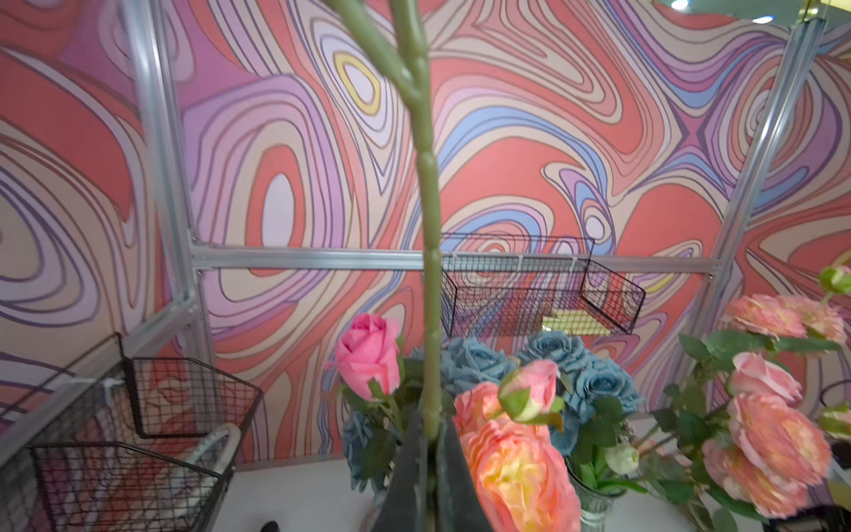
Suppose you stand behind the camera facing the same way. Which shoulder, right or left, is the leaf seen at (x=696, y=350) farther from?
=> left
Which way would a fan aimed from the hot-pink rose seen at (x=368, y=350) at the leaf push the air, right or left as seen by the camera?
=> right
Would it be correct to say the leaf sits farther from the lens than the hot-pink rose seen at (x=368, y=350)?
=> yes
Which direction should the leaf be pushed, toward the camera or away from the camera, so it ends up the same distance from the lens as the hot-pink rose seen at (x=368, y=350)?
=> toward the camera
